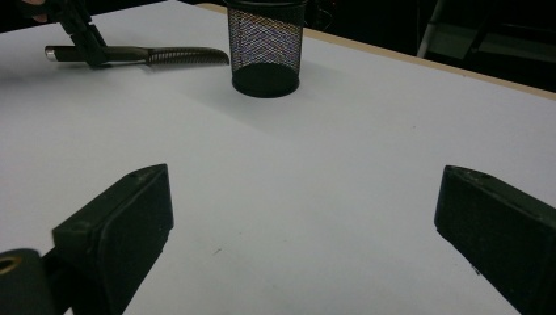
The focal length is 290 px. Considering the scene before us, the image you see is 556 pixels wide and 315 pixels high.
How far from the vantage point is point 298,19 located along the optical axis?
0.28m

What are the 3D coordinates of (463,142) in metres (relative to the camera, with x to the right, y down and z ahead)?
(0.180, -0.014, 0.274)

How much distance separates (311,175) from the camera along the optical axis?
0.768 ft

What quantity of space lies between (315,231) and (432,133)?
0.17 m

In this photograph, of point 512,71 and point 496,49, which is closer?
point 512,71

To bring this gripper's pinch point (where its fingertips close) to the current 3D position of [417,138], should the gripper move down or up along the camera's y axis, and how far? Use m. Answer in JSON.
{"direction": "up", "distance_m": 0.025}

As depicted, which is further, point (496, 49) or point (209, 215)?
point (496, 49)

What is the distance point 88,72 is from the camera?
14.03 inches

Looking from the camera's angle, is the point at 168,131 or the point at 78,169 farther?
the point at 168,131

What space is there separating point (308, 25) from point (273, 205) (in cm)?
184.1

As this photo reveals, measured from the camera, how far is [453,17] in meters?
1.39

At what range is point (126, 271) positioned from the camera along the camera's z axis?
0.207 feet

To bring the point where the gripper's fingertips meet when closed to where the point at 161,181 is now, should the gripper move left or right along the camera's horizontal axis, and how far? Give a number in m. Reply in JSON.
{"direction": "left", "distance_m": 0.041}

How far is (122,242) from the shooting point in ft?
0.20

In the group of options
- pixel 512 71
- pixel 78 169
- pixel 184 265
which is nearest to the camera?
pixel 184 265

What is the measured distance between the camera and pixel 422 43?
151.5cm

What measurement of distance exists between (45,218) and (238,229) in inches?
5.22

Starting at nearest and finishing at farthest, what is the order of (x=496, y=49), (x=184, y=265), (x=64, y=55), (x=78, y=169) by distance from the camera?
1. (x=184, y=265)
2. (x=78, y=169)
3. (x=64, y=55)
4. (x=496, y=49)

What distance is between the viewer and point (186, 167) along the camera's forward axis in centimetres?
23.6

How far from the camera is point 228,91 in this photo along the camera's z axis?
33.3 cm

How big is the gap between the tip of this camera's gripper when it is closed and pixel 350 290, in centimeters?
9.4

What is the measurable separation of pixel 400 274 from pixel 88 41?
404 millimetres

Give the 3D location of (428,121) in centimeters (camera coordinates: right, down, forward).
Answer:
(15.9, -3.8, 29.9)

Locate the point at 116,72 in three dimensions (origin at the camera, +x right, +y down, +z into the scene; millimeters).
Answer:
(-204, -106, 357)

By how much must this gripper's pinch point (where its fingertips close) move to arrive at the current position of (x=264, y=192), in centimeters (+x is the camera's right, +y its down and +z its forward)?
(-1.9, 2.0, 10.6)

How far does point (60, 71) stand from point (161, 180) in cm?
38.4
